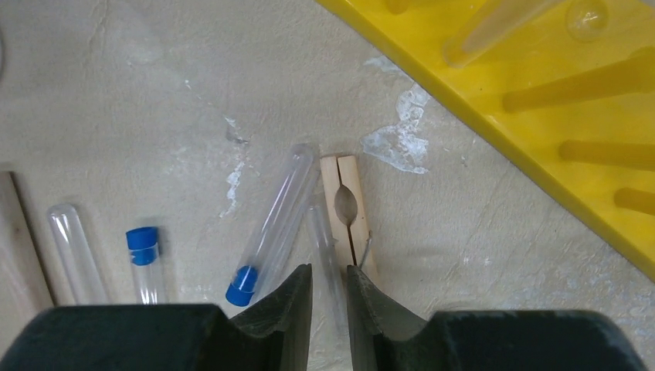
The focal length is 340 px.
Reading the image line by line, starting at the top like a page of text, which of the tube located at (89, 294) or the blue cap located at (142, 236) comes later? the tube
From the camera's view, to sweep the tube away from the gripper, do you sweep to the left? yes
If I tell the robot to shift its gripper rightward in the camera frame, will that help it reach the tube? no
If you slide a card upward over the picture from the bottom, which of the tube or the blue cap located at (142, 236) disappears sooner? the tube
